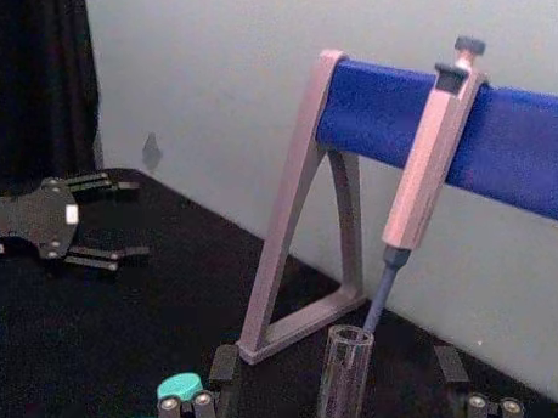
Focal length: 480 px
Q1. How much distance separates the camera from the spot at <439, 176>? Tell me briefly.
A1. It's roughly 29.4 cm from the lens.

Q2. the camera and the spot at <103, 152> more than 200 cm apart?
A2. no

Q3. Depth estimate for the spot at <248, 84>, please. Tell me briefly.
A3. About 63.0 cm from the camera.

Q4. What's the distance from my viewpoint to the spot at <467, 122>? Tell me briefly.
A4. The depth is 29.7 cm.

Q5. Judging by depth only, is the spot at <23, 148> nearer to the viewer than the spot at <474, 346>?
A5. no

